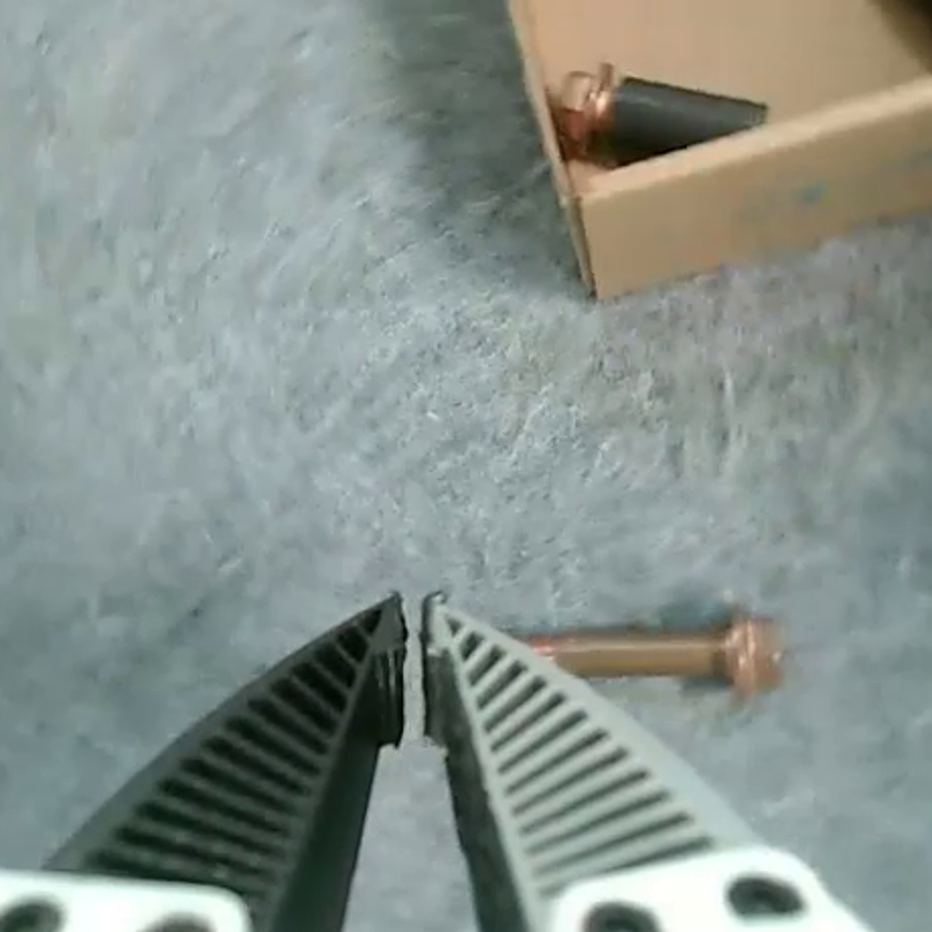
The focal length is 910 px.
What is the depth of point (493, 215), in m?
0.234
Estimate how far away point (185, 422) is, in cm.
24.5
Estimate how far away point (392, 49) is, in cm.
25.0
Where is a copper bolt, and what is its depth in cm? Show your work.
Pixel: (643, 651)
Opposite edges: (550, 632), (780, 655)
Apparent size = sqrt((780 - 550)^2 + (655 - 632)^2) = 231 px
Real size: about 5.0 cm
Distance = focal length * real size / apparent size = 910 * 5.0 / 231 = 19.7 cm
